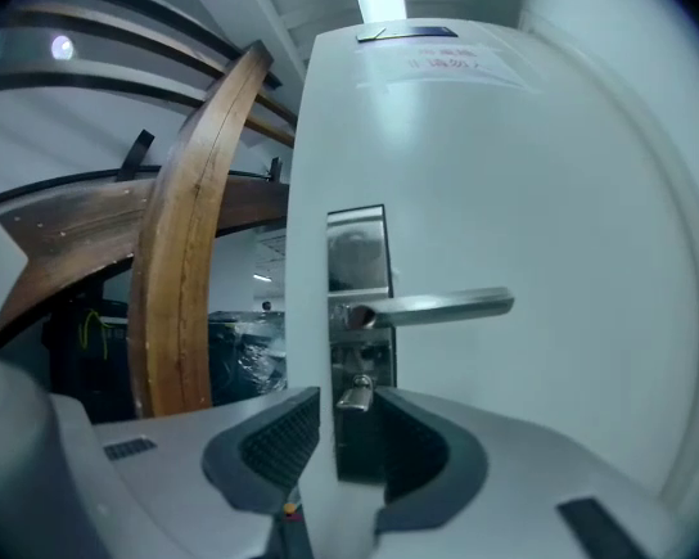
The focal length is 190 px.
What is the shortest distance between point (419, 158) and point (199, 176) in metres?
0.501

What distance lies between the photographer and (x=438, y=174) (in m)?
0.200

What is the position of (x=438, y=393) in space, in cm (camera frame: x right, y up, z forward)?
(8.5, -10.7, 15.7)

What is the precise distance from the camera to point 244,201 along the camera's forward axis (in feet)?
2.453

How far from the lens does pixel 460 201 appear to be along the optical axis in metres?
0.188

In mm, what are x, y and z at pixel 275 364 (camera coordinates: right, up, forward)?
(-332, -380, 791)

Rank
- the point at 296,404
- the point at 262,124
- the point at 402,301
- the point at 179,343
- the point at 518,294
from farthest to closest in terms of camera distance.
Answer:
1. the point at 262,124
2. the point at 179,343
3. the point at 518,294
4. the point at 402,301
5. the point at 296,404

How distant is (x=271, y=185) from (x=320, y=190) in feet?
2.939

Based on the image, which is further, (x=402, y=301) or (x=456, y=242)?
(x=456, y=242)

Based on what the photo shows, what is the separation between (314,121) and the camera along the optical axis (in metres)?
0.262

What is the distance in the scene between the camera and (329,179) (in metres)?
0.229

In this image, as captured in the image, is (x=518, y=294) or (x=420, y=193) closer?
(x=518, y=294)

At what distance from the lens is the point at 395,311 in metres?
0.123

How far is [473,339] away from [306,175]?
0.893ft

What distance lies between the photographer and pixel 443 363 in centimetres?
16.3

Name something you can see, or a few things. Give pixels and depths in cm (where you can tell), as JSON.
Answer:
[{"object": "lever handle", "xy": [441, 306], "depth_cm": 11.6}, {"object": "key", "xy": [353, 396]}]

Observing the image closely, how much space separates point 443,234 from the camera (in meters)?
0.186

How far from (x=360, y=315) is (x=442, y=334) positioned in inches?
3.59
